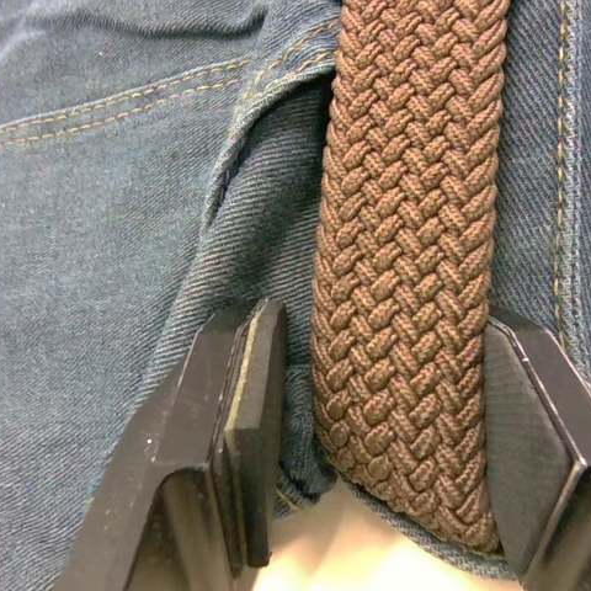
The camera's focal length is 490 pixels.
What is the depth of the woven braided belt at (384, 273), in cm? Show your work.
Actual size ≈ 3.1 cm
Opposite edges: (315, 272), (489, 275)
Apparent size = √((489 − 315)² + (275 − 272)²) = 174 px
Depth = focal length × actual size / apparent size = 490 × 3.1 / 174 = 8.7 cm
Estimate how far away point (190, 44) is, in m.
0.129
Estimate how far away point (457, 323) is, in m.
0.082
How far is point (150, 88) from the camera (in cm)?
13.0
